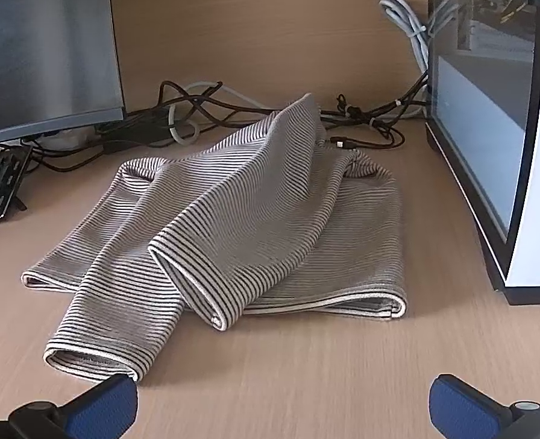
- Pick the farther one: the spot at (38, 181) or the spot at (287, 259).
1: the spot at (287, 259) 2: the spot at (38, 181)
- 2: the spot at (38, 181)
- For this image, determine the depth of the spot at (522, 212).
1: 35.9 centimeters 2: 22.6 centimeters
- 2: 22.6 centimeters
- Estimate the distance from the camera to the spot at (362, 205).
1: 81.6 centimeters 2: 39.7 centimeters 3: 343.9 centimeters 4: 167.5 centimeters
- 2: 39.7 centimeters
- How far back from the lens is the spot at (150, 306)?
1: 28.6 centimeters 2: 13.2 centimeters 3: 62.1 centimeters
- 1: 28.6 centimeters
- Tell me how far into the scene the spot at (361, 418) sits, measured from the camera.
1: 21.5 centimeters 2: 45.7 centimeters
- 1: 21.5 centimeters
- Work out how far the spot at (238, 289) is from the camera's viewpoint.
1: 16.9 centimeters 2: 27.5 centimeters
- 2: 27.5 centimeters
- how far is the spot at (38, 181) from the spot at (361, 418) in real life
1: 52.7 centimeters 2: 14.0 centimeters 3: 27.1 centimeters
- 1: 52.7 centimeters
